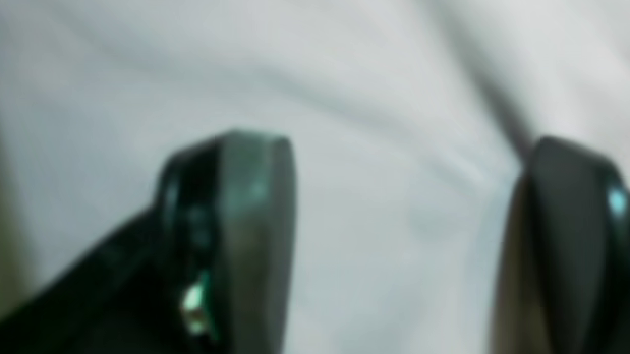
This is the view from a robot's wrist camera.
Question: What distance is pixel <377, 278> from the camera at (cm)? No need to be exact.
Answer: 12 centimetres.

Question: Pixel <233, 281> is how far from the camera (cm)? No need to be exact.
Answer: 8 centimetres.

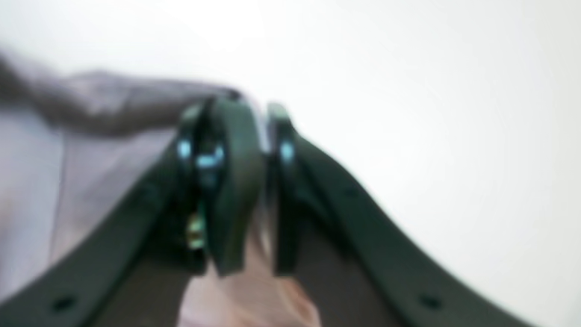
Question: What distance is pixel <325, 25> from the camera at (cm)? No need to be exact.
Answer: 22 centimetres.

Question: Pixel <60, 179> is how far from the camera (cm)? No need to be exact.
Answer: 17 centimetres.

